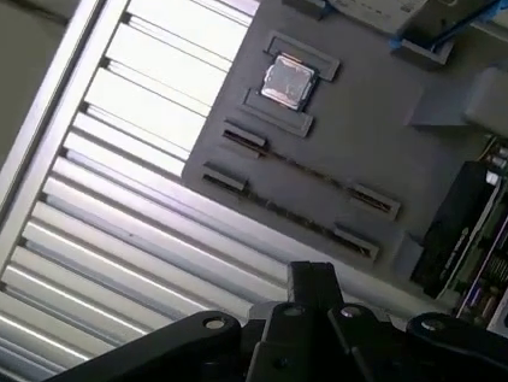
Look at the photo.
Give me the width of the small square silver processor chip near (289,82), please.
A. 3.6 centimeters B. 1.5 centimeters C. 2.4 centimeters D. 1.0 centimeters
A
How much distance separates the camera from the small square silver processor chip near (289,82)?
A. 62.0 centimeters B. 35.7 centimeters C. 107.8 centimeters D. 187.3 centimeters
B
